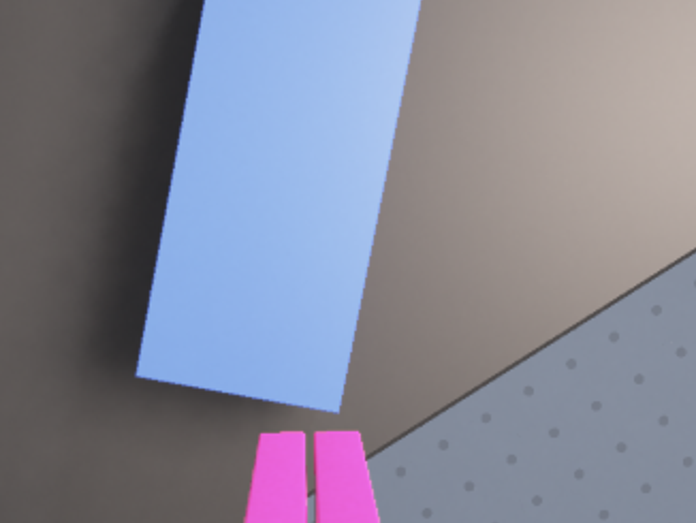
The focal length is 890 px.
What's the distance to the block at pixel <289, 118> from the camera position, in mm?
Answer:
Approximately 235 mm
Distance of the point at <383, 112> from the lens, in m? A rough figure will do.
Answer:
Approximately 0.24 m
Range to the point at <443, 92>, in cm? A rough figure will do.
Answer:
Approximately 28 cm
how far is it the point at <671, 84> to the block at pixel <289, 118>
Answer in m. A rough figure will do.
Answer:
Approximately 0.13 m
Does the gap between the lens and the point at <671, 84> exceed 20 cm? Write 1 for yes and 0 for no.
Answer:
1
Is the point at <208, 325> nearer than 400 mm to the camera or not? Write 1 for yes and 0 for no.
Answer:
1
